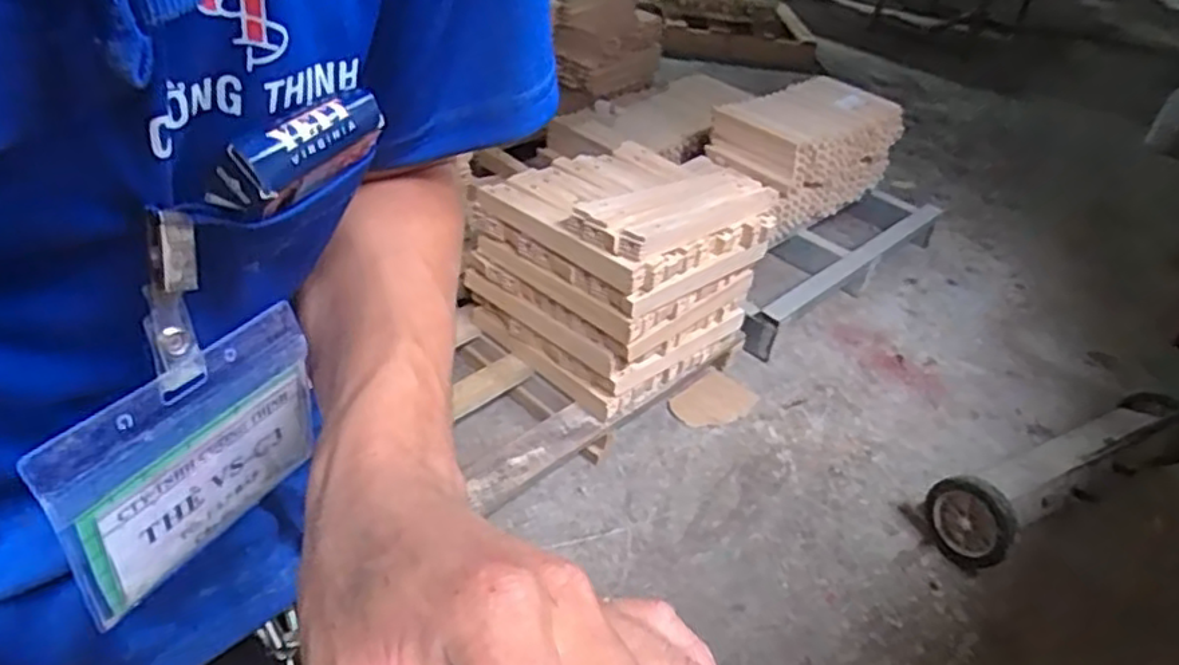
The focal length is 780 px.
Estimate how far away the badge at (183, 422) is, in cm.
26.0
